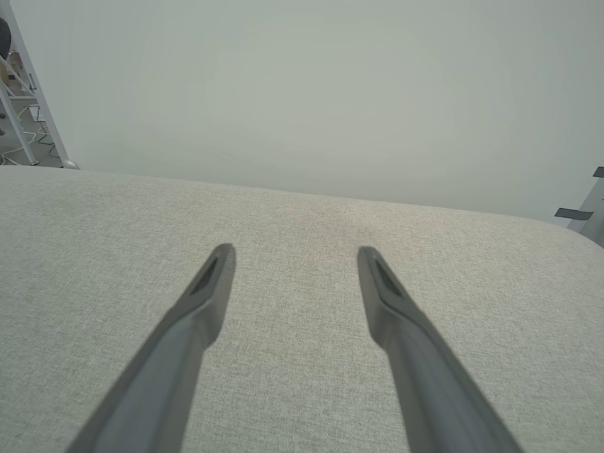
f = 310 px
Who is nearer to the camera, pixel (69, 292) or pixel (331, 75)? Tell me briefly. Pixel (69, 292) sits closer.
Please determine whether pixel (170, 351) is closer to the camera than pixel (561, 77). yes
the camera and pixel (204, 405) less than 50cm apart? yes
